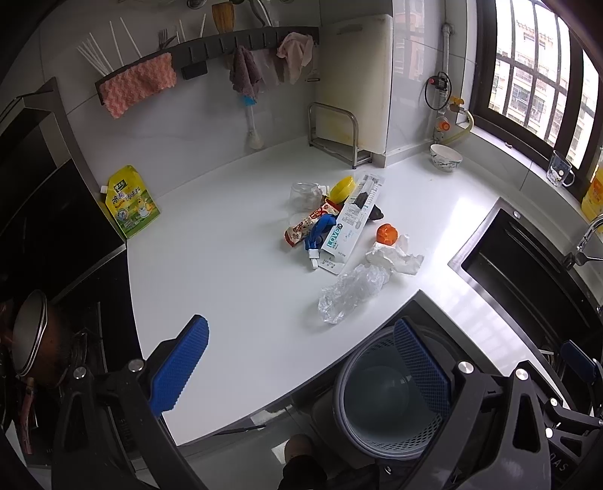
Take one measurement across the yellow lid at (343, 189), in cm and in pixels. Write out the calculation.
Physical span ≈ 6.7 cm
Endpoints: (330, 201), (354, 179)
Span in the image = √((354 - 330)² + (201 - 179)²) = 33 px
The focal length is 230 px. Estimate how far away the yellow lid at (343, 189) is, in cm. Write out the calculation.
Depth = focal length × physical span / span in the image = 230 × 6.7 / 33 = 46.7 cm
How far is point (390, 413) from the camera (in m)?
0.465
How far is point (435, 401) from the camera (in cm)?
6.2
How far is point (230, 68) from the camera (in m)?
0.430
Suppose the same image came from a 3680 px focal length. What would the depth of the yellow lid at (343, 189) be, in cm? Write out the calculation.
Depth = focal length × physical span / span in the image = 3680 × 6.7 / 33 = 747.2 cm
